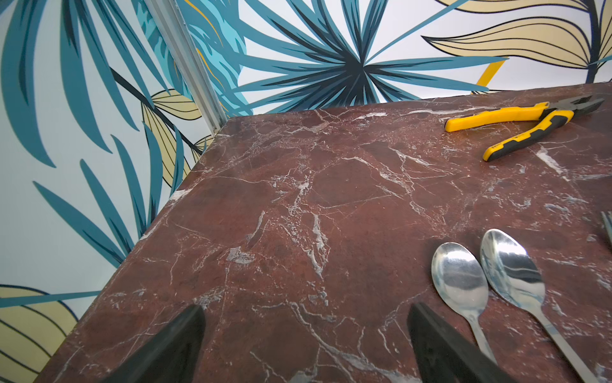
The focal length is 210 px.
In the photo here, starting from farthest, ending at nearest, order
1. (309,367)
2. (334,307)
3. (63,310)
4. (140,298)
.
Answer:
1. (63,310)
2. (140,298)
3. (334,307)
4. (309,367)

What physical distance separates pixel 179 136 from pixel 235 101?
13.5 cm

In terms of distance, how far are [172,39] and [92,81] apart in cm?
16.6

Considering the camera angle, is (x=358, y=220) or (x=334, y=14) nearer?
(x=358, y=220)

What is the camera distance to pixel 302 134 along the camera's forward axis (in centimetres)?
36.1

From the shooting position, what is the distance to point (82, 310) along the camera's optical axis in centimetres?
26.1

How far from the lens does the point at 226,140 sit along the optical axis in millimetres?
390

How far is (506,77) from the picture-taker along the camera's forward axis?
13.87 inches

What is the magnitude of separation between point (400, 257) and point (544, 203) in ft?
0.490

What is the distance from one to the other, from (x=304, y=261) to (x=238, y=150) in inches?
8.98

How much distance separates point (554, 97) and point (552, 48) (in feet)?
0.258

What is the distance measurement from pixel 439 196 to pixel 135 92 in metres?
0.439

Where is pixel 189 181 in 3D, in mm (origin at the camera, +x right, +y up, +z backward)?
(-178, 13, -328)

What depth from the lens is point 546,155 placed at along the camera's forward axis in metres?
0.240

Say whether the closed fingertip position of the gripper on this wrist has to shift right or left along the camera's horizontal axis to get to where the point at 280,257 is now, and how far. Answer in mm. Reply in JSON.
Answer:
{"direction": "left", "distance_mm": 25}

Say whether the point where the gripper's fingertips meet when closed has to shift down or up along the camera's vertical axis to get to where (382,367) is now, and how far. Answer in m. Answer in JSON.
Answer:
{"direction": "down", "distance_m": 0.062}

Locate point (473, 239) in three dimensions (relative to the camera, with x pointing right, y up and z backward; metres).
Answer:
(0.152, -0.041, -0.193)

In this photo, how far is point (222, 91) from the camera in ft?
1.488

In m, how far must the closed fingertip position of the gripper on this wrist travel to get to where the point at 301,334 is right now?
0.090

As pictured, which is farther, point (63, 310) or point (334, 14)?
point (334, 14)

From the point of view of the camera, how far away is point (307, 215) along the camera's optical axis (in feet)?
0.798

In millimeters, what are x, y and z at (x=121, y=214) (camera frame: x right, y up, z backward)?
(-262, -32, -306)

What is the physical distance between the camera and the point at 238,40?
0.385m

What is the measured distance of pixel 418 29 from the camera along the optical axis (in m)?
0.332

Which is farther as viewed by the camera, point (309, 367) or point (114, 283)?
point (114, 283)

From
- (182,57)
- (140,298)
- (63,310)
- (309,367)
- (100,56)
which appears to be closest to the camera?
(309,367)

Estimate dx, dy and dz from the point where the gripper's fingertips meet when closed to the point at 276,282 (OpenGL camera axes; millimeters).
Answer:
(-27, -29, -103)
